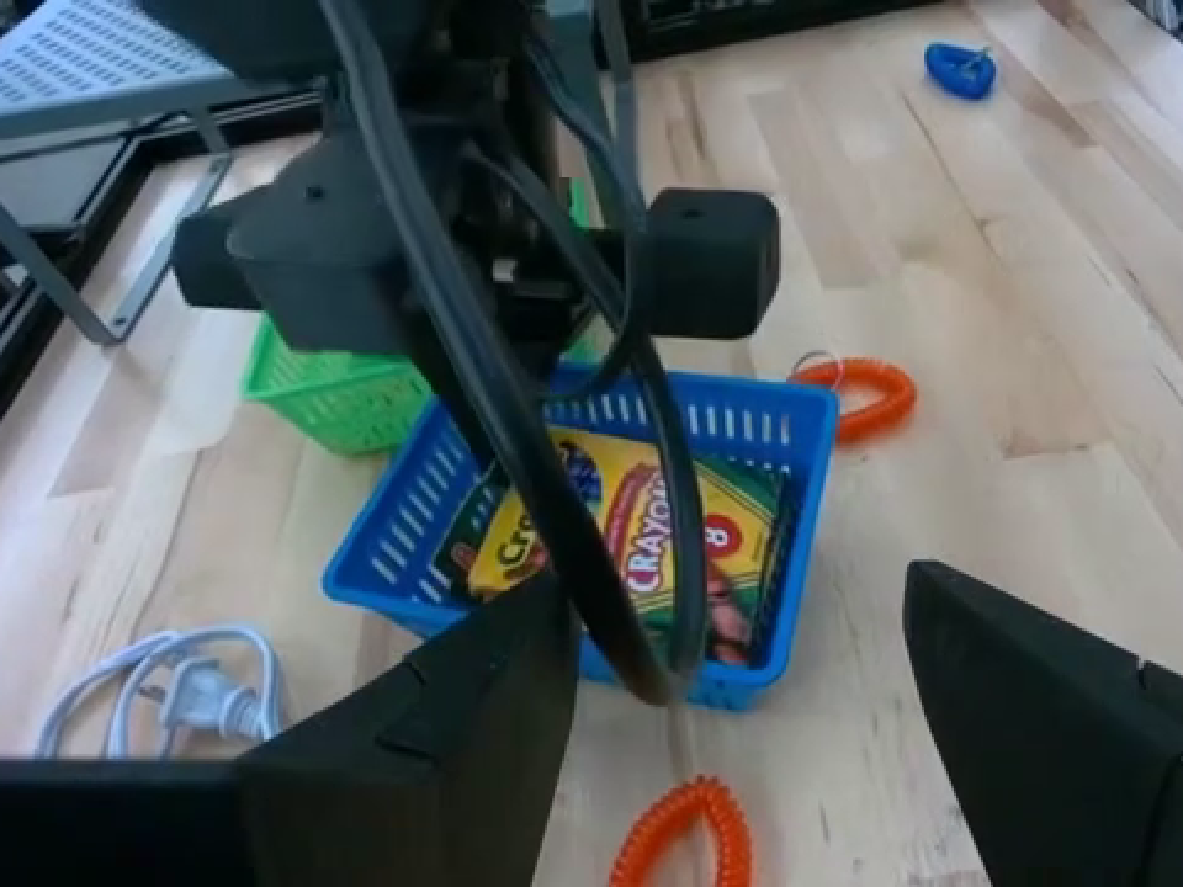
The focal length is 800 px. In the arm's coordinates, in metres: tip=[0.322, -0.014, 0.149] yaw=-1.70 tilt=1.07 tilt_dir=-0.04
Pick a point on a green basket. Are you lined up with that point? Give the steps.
Green basket: pixel (353, 397)
Where the gripper would land if lowered straight down: (795, 880)
Offset right in the image ≈ -0.166 m
Offset up in the image ≈ 0.178 m
Image right, in the arm's axes = (cos(yaw), sin(yaw)) = (cos(-1.70), sin(-1.70)) = (-0.129, -0.992)
Image up, in the arm's axes = (-sin(yaw), cos(yaw)) = (0.992, -0.129)
Move = offset right · image right + offset up · image up = -0.166 · (-0.129, -0.992) + 0.178 · (0.992, -0.129) = (0.198, 0.142) m
New position = tip + move = (0.322, -0.014) + (0.198, 0.142) = (0.520, 0.128) m
Distance to move = √(0.198² + 0.142²) = 0.244 m
Lined up (within 0.02 m)? 0.244 ≥ 0.02, so no
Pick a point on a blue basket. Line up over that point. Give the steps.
Blue basket: pixel (762, 422)
Where the gripper would land if lowered straight down: (795, 880)
Offset right in the image ≈ 0.003 m
Offset up in the image ≈ 0.144 m
Image right, in the arm's axes = (cos(yaw), sin(yaw)) = (cos(-1.70), sin(-1.70)) = (-0.129, -0.992)
Image up, in the arm's axes = (-sin(yaw), cos(yaw)) = (0.992, -0.129)
Move = offset right · image right + offset up · image up = 0.003 · (-0.129, -0.992) + 0.144 · (0.992, -0.129) = (0.142, -0.022) m
New position = tip + move = (0.322, -0.014) + (0.142, -0.022) = (0.464, -0.036) m
Distance to move = √(0.142² + (-0.022)²) = 0.144 m
Lined up before moving (within 0.02 m)? 0.144 ≥ 0.02, so no
